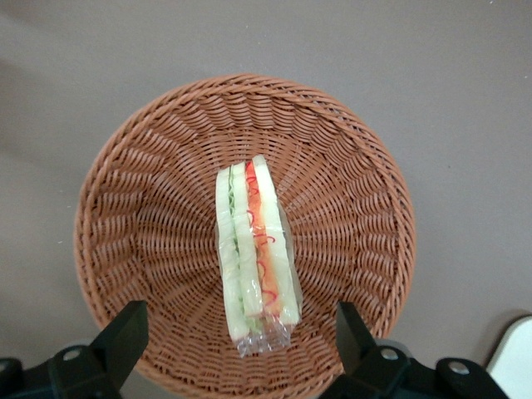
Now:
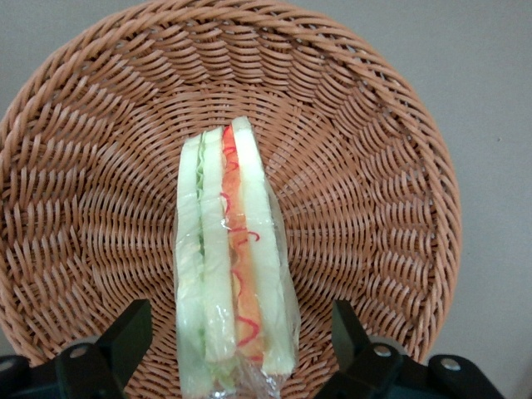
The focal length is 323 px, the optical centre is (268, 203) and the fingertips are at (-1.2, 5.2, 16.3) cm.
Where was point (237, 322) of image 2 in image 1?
[262, 292]
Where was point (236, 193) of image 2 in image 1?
[258, 210]
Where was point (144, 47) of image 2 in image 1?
[192, 109]
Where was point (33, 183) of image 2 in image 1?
[110, 203]
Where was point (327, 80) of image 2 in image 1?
[320, 129]
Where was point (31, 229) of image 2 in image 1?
[107, 236]
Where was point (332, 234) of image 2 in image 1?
[325, 239]
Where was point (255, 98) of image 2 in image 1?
[268, 140]
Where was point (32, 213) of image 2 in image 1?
[108, 224]
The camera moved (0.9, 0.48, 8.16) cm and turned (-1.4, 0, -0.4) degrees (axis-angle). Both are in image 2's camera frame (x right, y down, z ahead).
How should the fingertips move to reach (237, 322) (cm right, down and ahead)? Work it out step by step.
In image 1: (262, 292)
Lens distortion: small
With the camera's turn undone = (262, 292) rotated by (1.4, 0, 0.4) degrees = (261, 284)
Parallax in y = 284 - 322 = -38 px
Pixels from centre = 284 - 203 = 81 px
Depth = (focal length * move down - pixels from centre * move ahead) / parallax = (323 * 0.48 - 81 * 8.16) / (-38) = (155.04 - 660.96) / (-38) = -505.92 / (-38) = 13.3 cm
Right of the camera = (x - centre x) * depth / focal length = (237 - 268) * 13.3 / 323 = -1.3 cm
Down from the camera = (y - centre y) * depth / focal length = (322 - 203) * 13.3 / 323 = 4.9 cm
From the fingertips = (right, down, depth) - fingertips = (-1.3, 4.9, 13.3) - (-1.2, 5.2, 16.3) = (-0.1, -0.3, -3.0) cm
Would closing now pinch that exact spot? maybe
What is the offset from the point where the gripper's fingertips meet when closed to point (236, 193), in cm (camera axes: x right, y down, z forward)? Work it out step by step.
In image 1: (258, 210)
Lens distortion: small
With the camera's turn undone = (258, 210) rotated by (1.4, 0, 0.4) degrees = (258, 202)
Parallax in x = 258 - 236 = 22 px
Pixels from centre = 258 - 268 = -10 px
Depth = (focal length * move right - pixels from centre * move ahead) / parallax = (323 * 0.9 - (-10) * 8.16) / 22 = (290.7 - (-81.6)) / 22 = 372.3 / 22 = 16.9 cm
Right of the camera = (x - centre x) * depth / focal length = (236 - 268) * 16.9 / 323 = -1.7 cm
Down from the camera = (y - centre y) * depth / focal length = (193 - 203) * 16.9 / 323 = -0.5 cm
From the fingertips = (right, down, depth) - fingertips = (-1.7, -0.5, 16.9) - (-1.2, 5.2, 16.3) = (-0.5, -5.7, 0.6) cm
Would closing now pinch that exact spot? no
